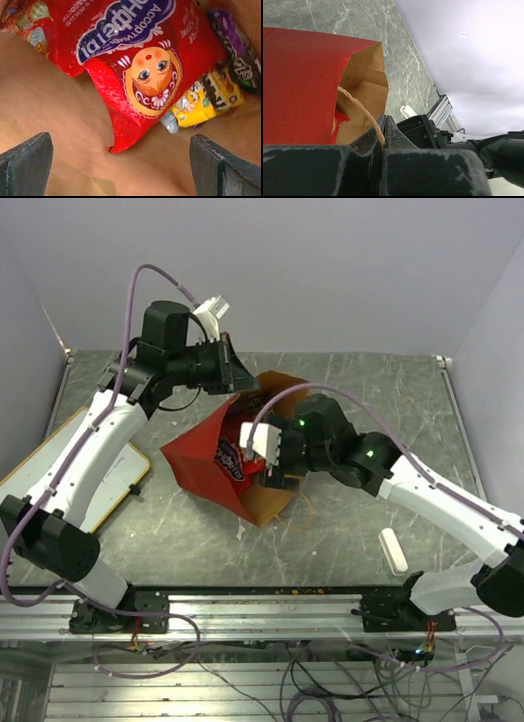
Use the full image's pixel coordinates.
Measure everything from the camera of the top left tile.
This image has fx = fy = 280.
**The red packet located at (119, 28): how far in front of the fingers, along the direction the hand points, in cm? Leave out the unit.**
13.8

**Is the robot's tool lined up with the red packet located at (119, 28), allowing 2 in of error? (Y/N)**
Y

